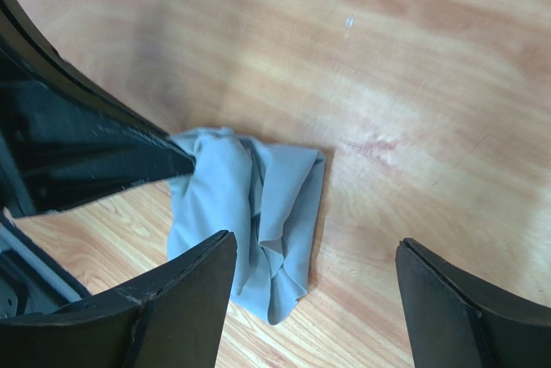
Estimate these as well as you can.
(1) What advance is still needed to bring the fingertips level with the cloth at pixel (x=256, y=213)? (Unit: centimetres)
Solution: 3.9 centimetres ahead.
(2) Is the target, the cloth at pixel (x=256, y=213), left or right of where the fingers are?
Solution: That's left.
